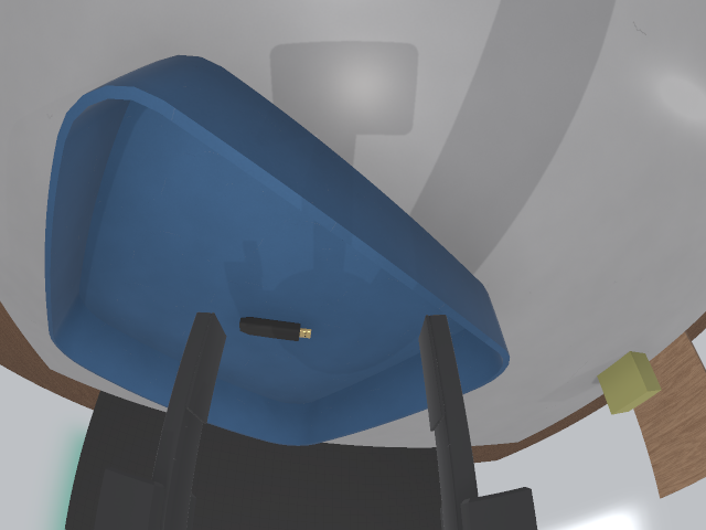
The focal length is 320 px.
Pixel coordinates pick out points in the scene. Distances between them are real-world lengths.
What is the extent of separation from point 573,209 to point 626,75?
0.075m

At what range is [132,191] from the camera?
0.127 metres

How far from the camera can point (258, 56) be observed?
0.095 meters

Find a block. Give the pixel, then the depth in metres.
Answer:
[629, 382], 0.256 metres

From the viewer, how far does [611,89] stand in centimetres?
9.5

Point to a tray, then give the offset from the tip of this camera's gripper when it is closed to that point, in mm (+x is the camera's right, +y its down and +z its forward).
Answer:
(245, 255), offset (-43, -25, 56)

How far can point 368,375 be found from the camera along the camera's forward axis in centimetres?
24.8

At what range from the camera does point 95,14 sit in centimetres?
7.0

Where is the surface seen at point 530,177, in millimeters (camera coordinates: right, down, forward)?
(81, -40, 130)

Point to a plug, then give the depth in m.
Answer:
(273, 328), 0.189 m

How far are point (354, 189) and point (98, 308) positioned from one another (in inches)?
8.51

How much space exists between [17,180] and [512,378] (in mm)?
424

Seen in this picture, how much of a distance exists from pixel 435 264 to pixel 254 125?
0.294 feet

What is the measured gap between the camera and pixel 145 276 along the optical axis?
0.549ft

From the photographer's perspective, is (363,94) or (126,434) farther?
(126,434)

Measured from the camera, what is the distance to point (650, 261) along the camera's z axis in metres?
0.168

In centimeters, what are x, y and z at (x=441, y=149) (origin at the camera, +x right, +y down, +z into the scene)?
(3.6, -4.7, 12.3)

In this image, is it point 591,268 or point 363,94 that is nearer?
point 363,94

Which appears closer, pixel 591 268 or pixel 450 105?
pixel 450 105

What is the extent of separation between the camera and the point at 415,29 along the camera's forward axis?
0.089 metres
